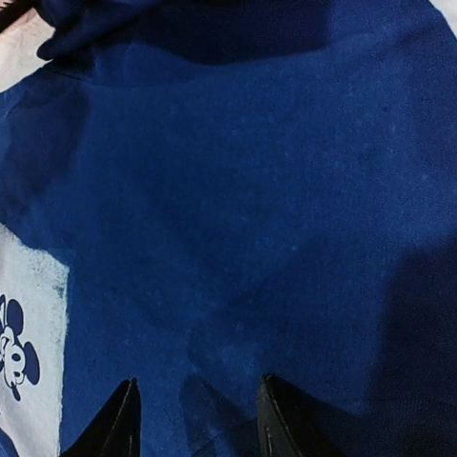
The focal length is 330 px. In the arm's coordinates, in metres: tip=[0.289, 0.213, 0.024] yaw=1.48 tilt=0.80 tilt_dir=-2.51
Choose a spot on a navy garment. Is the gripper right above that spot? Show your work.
Navy garment: pixel (260, 180)
Where the gripper would land: (219, 383)
Gap right in the picture ≈ 0.018 m
Gap up in the picture ≈ 0.068 m
Picture right, in the arm's axes = (cos(yaw), sin(yaw)) = (cos(1.48), sin(1.48)) = (0.091, 0.996)
Picture up, in the arm's axes = (-sin(yaw), cos(yaw)) = (-0.996, 0.091)
Move = gap right · picture right + gap up · picture up = 0.018 · (0.091, 0.996) + 0.068 · (-0.996, 0.091) = (-0.066, 0.024) m
Goal = tip + move = (0.289, 0.213) + (-0.066, 0.024) = (0.223, 0.237) m
Distance to move = √((-0.066)² + 0.024²) = 0.070 m
Lined up (within 0.02 m)? 0.070 ≥ 0.02, so no
